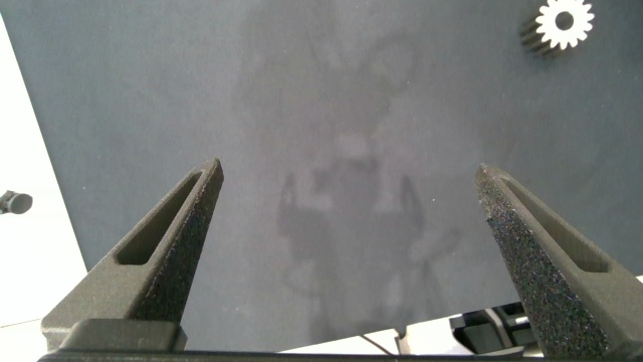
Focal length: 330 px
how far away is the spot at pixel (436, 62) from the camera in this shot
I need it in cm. Around 28.8 cm.
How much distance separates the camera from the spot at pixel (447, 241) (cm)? Its depth is about 30.2 cm.
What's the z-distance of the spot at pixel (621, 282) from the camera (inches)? 2.9 in, roughly.
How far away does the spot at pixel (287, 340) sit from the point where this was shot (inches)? About 12.7 in from the camera.
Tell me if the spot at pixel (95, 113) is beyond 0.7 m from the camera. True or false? False
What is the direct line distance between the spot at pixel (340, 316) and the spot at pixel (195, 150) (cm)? My estimate is 21.2 cm.
